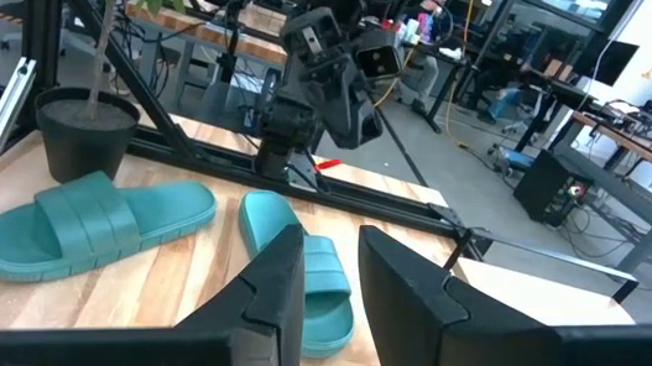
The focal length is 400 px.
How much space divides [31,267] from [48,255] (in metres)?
0.020

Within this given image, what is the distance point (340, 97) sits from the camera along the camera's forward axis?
411 mm

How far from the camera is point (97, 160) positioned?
1.601 feet

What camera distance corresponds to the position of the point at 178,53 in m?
2.827

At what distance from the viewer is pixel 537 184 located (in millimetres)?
3585

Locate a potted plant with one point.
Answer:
[94, 113]

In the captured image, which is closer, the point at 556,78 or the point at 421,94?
the point at 556,78

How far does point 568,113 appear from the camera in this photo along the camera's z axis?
162.32 inches

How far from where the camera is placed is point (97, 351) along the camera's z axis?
0.033 metres

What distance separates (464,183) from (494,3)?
233.7cm

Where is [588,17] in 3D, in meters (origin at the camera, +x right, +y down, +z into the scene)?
(2.959, -1.871, 4.638)

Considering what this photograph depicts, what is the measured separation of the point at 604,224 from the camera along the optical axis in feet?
11.744

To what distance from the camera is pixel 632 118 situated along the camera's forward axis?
346.9cm

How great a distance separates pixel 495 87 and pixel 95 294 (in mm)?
5294

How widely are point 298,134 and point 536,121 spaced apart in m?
4.402

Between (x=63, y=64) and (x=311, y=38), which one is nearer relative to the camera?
(x=311, y=38)

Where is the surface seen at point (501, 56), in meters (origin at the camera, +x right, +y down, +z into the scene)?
(2.066, -1.501, 4.820)
